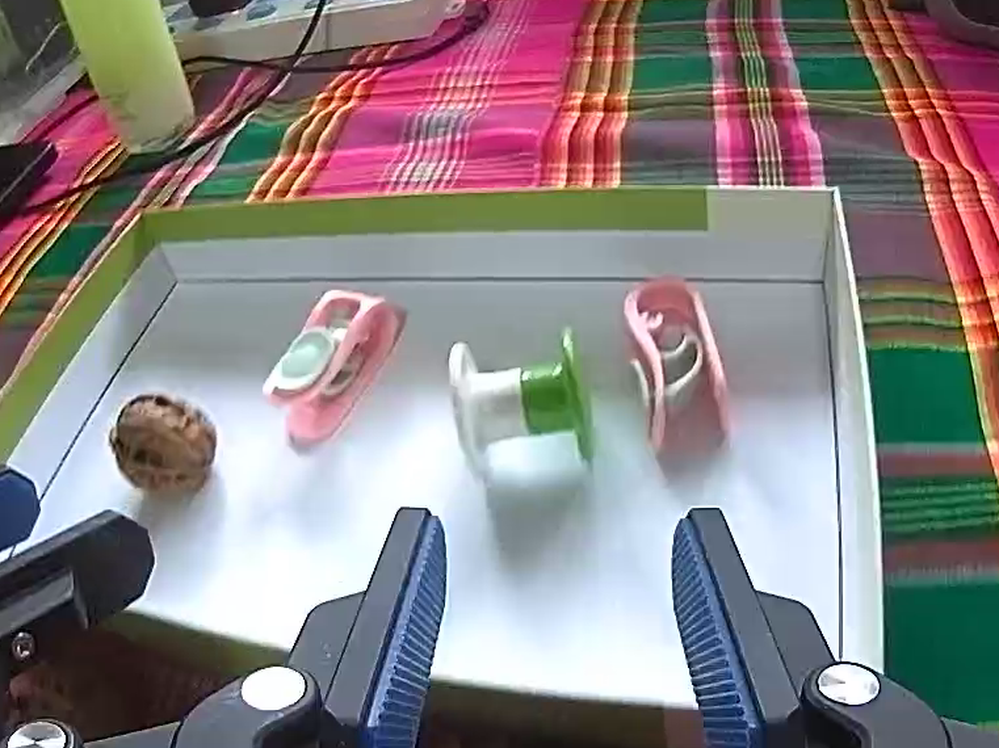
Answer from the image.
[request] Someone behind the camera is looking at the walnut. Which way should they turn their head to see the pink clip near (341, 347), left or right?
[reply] right
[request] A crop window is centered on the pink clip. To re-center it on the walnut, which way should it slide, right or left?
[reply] left
